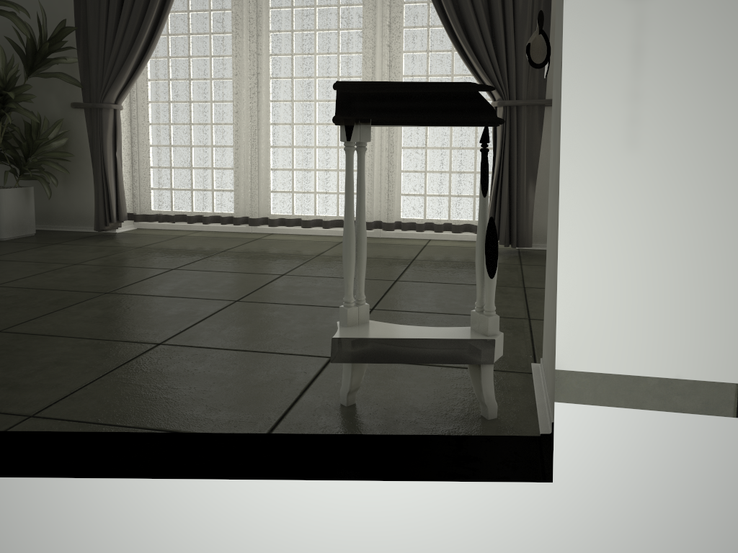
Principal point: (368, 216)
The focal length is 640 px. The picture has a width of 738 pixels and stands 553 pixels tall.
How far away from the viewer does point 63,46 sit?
4.77 metres

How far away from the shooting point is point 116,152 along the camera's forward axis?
448 cm

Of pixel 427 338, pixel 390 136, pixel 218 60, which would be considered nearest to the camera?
pixel 427 338

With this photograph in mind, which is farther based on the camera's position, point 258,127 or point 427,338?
point 258,127

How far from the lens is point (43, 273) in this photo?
323cm

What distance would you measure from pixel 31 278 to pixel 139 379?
5.55ft

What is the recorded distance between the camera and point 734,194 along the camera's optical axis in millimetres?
1732

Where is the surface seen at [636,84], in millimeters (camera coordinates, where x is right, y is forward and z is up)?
(738, 1755, 364)

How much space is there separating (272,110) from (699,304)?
3199 mm

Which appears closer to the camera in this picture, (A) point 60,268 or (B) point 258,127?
(A) point 60,268

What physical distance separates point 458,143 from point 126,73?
2.31 m

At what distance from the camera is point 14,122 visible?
493 centimetres

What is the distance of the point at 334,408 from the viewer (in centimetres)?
158

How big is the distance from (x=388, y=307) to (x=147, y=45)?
287 cm

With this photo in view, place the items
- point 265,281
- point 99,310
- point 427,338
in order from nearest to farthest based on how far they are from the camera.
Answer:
1. point 427,338
2. point 99,310
3. point 265,281

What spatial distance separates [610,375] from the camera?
185 centimetres

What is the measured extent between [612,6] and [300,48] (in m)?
2.92

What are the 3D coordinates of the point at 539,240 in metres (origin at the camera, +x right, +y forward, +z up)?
(1.12, 4.19, -0.16)

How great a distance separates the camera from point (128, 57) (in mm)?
4323

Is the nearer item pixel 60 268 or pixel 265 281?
pixel 265 281

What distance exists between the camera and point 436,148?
426 cm

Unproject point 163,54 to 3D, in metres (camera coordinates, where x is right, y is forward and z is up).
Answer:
(-1.48, 4.57, 1.17)

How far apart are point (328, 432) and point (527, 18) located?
3098mm
